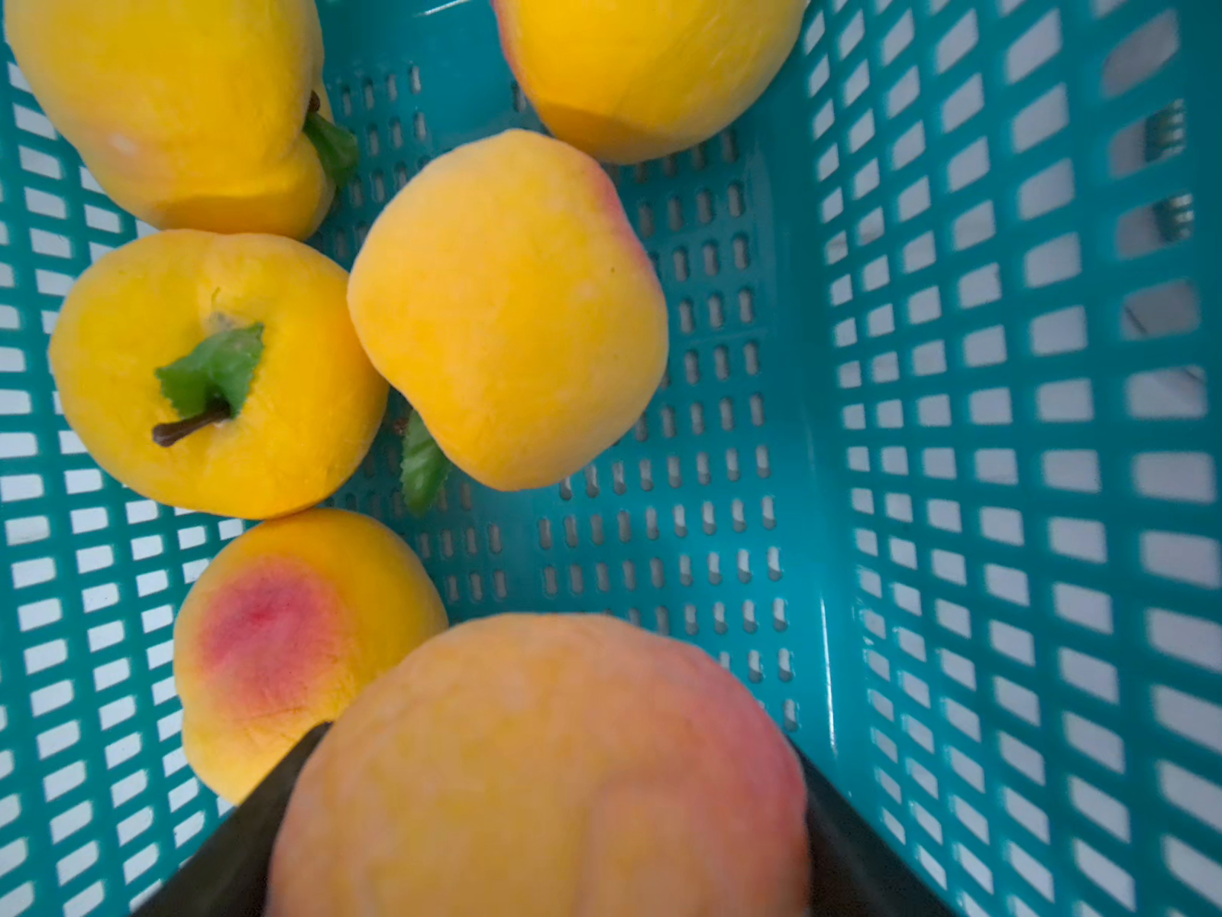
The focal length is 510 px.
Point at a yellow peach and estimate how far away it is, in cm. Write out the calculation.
Pixel: (504, 284)
Edges: (406, 397), (626, 219)
Apparent size = sqrt((626 - 406)^2 + (397 - 219)^2) = 283 px
Actual size ≈ 6.1 cm
Depth = focal length * actual size / apparent size = 510 * 6.1 / 283 = 11.0 cm
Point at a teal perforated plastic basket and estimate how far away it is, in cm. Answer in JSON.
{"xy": [942, 491], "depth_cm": 11.5}
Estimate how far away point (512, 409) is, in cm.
10.8
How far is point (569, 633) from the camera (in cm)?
7.4
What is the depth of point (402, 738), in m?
0.063
